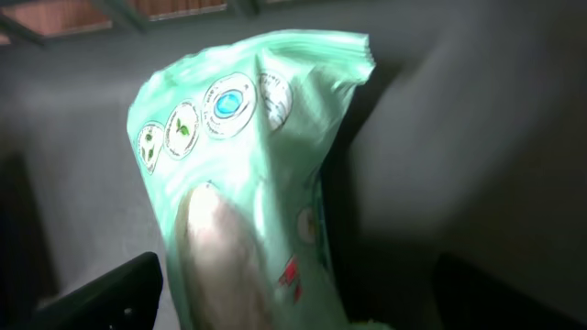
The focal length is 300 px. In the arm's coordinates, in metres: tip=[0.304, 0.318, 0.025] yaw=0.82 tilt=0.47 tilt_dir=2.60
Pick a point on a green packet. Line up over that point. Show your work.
Green packet: pixel (237, 113)
Spot straight below the gripper: (292, 271)
Gap right in the picture ≈ -0.015 m
Gap up in the picture ≈ 0.049 m
Picture right, in the arm's axes = (cos(yaw), sin(yaw)) = (cos(0.82), sin(0.82)) = (0.682, 0.731)
Picture up, in the arm's axes = (-sin(yaw), cos(yaw)) = (-0.731, 0.682)
Move = gap right · picture right + gap up · picture up = -0.015 · (0.682, 0.731) + 0.049 · (-0.731, 0.682) = (-0.046, 0.022) m
Target = tip + move = (0.304, 0.318) + (-0.046, 0.022) = (0.258, 0.340) m
Length of the move = √((-0.046)² + 0.022²) = 0.051 m
Lined up before the move (within 0.02 m)? 0.051 ≥ 0.02, so no
